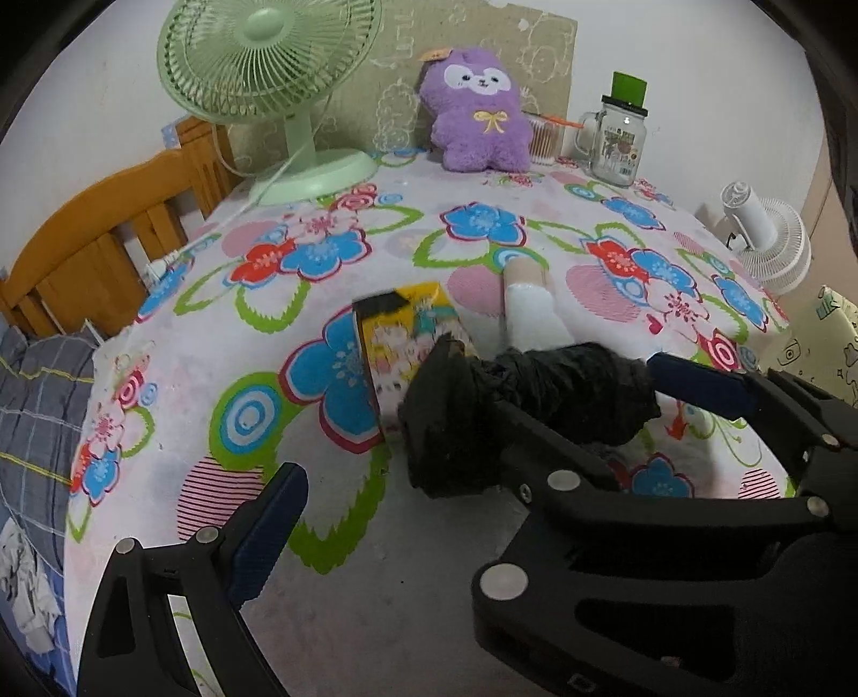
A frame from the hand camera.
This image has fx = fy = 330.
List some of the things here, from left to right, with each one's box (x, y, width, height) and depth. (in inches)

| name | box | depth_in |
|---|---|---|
| yellow cartoon box | [353, 283, 123, 152] | 6.0 |
| purple plush toy | [420, 47, 112, 125] | 12.4 |
| white bottle | [504, 256, 71, 96] | 6.5 |
| cotton swab container | [527, 114, 38, 51] | 15.0 |
| glass jar mug | [575, 96, 73, 91] | 12.9 |

